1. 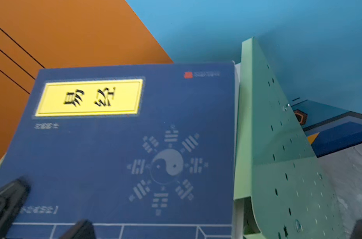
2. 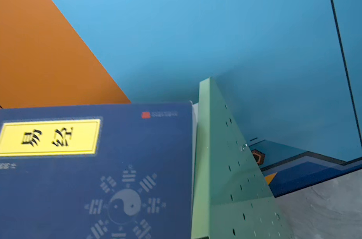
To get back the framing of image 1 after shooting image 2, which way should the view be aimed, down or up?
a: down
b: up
a: down
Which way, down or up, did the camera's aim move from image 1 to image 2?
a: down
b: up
b: up
